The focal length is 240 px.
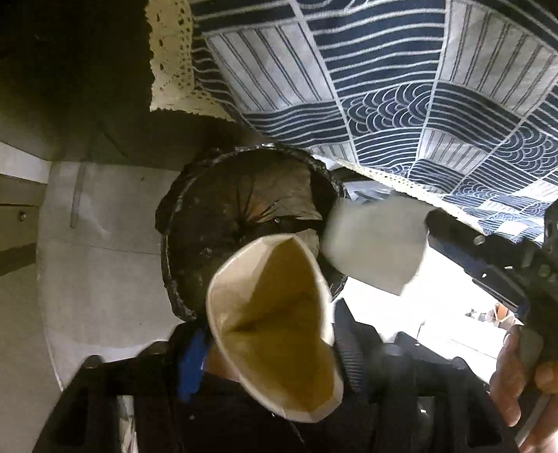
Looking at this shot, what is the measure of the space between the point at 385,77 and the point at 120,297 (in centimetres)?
87.8

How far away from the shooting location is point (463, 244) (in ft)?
0.375

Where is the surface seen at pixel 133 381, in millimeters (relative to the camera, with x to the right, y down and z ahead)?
(-44, 46, 51)

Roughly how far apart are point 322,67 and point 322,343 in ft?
0.438

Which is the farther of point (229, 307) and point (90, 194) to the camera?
point (90, 194)

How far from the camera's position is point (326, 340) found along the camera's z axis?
0.087 metres

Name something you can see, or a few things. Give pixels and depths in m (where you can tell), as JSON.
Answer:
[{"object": "black bag", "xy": [245, 202]}, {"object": "squashed white paper cup", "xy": [276, 325]}, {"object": "blue-and-white patterned tablecloth", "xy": [392, 82], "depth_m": 0.120}]

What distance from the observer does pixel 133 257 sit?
0.676m

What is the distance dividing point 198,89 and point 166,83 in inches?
1.26

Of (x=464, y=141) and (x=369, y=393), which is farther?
(x=464, y=141)

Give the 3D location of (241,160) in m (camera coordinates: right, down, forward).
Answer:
(-0.044, -0.078, 0.272)

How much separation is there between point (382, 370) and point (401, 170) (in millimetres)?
274

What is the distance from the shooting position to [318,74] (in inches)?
4.39

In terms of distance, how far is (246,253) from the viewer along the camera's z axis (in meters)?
0.100

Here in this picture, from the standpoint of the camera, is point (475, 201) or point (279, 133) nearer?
point (279, 133)

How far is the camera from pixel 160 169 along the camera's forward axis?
0.677 meters

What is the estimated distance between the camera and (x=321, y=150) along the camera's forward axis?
0.739 feet

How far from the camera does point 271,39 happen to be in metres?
0.084
